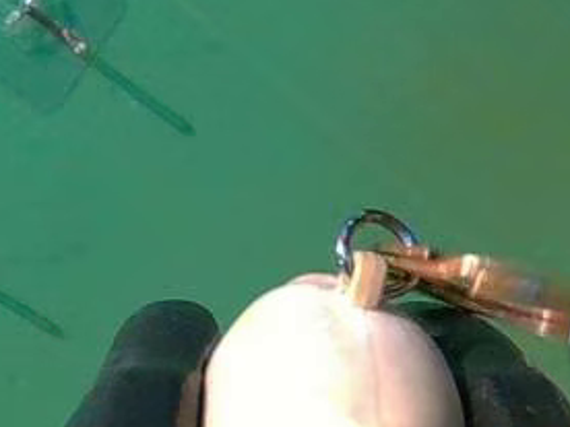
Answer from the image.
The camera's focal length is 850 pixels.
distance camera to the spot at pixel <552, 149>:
40.0 cm
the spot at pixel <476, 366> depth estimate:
7.9 cm
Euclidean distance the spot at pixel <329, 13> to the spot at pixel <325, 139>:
5.1 cm
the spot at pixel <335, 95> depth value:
35.4 cm
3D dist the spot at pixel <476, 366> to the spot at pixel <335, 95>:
28.2 cm
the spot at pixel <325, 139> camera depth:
35.4 cm
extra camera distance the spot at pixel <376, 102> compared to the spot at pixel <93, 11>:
4.9 cm
